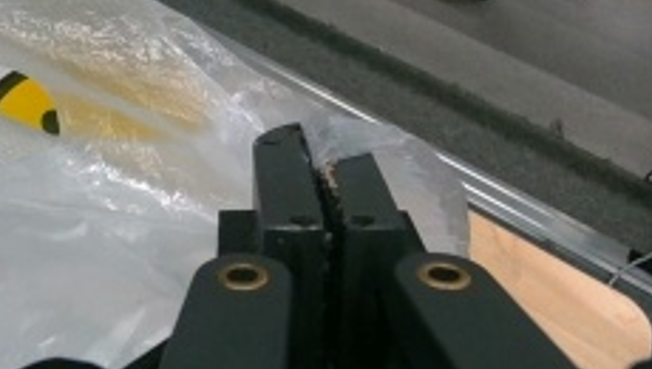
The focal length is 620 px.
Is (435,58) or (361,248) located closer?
(361,248)

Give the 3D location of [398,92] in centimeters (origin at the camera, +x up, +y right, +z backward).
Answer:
(21.1, 16.0, -142.4)

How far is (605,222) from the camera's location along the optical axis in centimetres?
131.7

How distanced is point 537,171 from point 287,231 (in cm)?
136.0

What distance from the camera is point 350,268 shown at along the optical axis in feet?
0.26

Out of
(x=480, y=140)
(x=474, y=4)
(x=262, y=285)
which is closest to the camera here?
(x=262, y=285)

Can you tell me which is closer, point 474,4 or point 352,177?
point 352,177

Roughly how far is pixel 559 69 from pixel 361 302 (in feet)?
5.41

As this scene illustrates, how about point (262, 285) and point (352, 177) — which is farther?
point (352, 177)

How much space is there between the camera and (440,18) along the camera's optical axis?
1.63m

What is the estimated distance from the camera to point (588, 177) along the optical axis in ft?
4.54

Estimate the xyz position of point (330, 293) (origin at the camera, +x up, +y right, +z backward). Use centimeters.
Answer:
(-1.4, 0.0, -8.3)

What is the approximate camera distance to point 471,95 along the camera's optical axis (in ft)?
4.82

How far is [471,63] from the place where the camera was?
1.54 meters

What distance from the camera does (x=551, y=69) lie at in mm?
1590

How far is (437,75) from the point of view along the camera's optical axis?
4.880ft

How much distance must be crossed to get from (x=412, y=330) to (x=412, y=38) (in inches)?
61.12

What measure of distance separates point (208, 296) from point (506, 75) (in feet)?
5.11

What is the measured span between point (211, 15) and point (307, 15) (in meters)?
0.24

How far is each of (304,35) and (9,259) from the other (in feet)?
4.41

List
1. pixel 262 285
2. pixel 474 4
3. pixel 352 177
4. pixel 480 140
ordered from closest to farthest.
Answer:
pixel 262 285
pixel 352 177
pixel 480 140
pixel 474 4

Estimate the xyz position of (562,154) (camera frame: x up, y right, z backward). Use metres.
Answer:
(0.068, 0.508, -1.414)

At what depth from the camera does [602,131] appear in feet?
4.87
